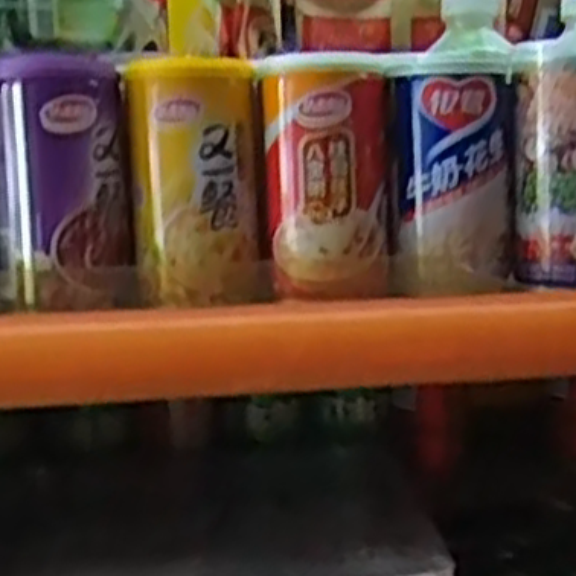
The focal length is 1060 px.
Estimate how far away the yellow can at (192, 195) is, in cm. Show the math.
Edge pixels: (187, 55), (197, 306)
Actual size: about 12.7 cm
Size in the image = sqrt((197 - 187)^2 + (306 - 55)^2) = 251 px
Distance = focal length * actual size / size in the image = 1060 * 12.7 / 251 = 53.6 cm
